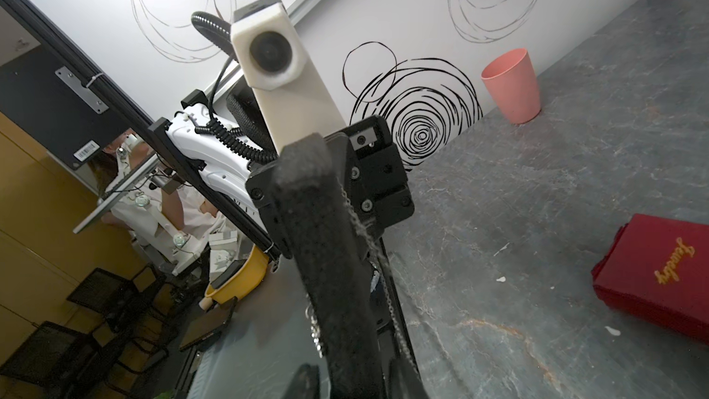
<question>Depth reading at the pink cup?
(1) 20.1 in (2) 4.5 in (3) 9.5 in (4) 2.1 in</question>
<answer>(1) 20.1 in</answer>
<question>I want to know how far the small red jewelry box is from the camera.
(1) 18.4 in (2) 9.5 in</question>
<answer>(2) 9.5 in</answer>
<question>I need the length of the pink cup.
(1) 3.2 in (2) 4.7 in</question>
<answer>(2) 4.7 in</answer>
<question>How distant is the small red jewelry box at pixel (686,275) from the pink cup at pixel (509,77)?
(1) 25.7 in (2) 14.2 in (3) 7.8 in</question>
<answer>(2) 14.2 in</answer>
